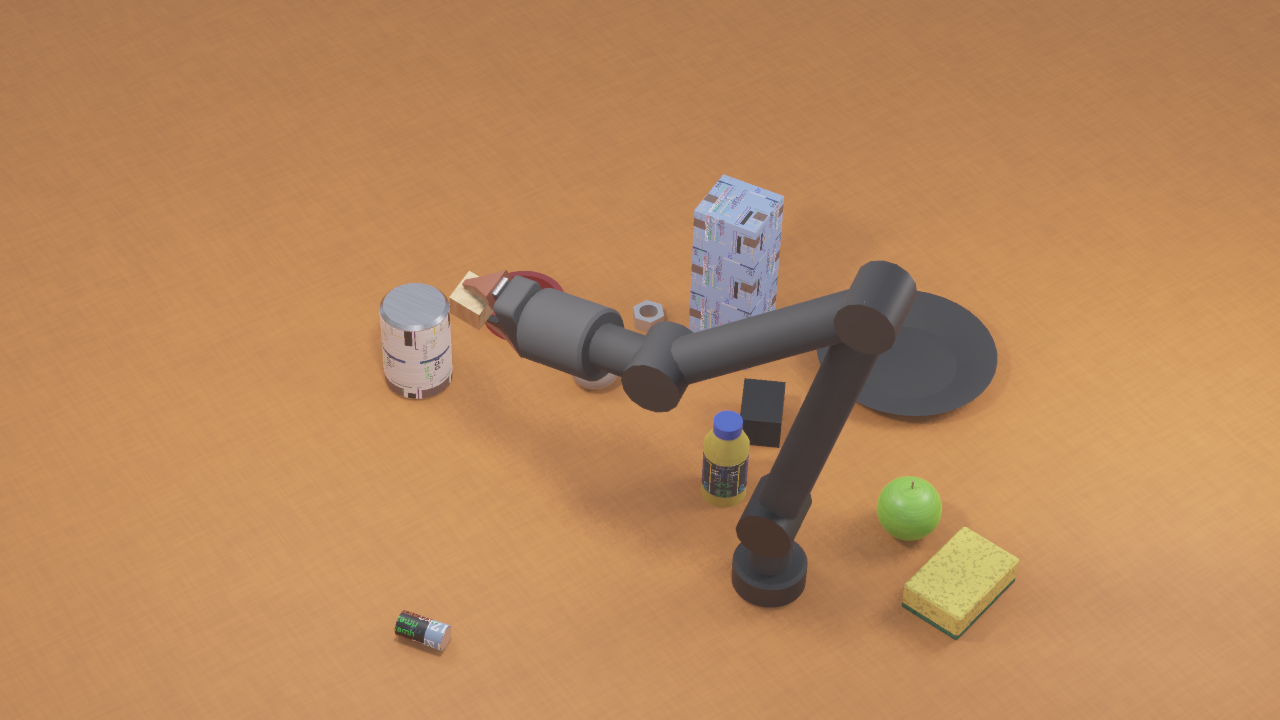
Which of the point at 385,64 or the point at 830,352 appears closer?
the point at 830,352

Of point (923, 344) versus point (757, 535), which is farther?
point (923, 344)

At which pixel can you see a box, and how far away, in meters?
(734, 254), 2.589 meters

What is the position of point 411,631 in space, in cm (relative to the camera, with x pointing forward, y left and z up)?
(240.0, 22.3, -26.5)

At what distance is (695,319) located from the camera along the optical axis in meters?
2.683

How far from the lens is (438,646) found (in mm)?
2395

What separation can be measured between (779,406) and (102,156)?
2.967ft

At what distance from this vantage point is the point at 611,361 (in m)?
2.256

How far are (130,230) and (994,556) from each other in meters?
1.074

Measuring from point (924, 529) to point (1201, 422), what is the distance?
371 mm

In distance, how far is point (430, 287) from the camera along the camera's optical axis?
2.619 m

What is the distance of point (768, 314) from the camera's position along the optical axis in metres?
2.198

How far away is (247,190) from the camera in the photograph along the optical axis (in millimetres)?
2893

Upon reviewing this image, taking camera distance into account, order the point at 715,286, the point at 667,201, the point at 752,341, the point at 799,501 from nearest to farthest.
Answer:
the point at 752,341 < the point at 799,501 < the point at 715,286 < the point at 667,201

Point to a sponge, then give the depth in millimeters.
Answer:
(960, 583), 2440 millimeters

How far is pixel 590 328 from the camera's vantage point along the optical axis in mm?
2262

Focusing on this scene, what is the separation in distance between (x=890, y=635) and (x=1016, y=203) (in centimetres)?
68.5

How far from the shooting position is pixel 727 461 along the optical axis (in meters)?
2.502

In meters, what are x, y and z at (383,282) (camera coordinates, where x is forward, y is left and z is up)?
(2.785, 0.291, 0.088)
